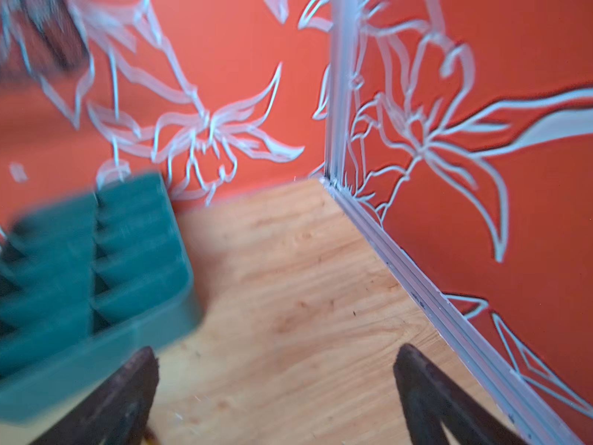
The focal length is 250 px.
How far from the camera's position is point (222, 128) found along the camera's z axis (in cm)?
46.0

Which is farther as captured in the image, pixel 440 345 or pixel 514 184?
pixel 440 345

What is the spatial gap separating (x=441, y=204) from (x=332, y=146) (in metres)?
0.265

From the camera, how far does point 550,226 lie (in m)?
0.255

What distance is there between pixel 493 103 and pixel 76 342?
522 millimetres

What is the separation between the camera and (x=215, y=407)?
0.264 m

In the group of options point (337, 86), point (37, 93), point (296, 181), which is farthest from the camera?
point (296, 181)

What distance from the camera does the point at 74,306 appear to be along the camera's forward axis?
0.312 metres

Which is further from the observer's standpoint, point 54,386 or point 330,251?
point 330,251

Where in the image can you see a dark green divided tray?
[64,369]

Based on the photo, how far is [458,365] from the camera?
28.9 centimetres

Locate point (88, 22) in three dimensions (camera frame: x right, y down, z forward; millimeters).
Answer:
(-282, -254, 309)

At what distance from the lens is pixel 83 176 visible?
0.416 metres

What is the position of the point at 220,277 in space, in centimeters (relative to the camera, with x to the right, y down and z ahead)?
(-11.8, 7.9, 37.9)

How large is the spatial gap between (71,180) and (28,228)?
9.6 centimetres

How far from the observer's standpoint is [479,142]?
11.42 inches

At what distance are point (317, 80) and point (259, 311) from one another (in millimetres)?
403

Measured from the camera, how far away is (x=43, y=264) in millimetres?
326
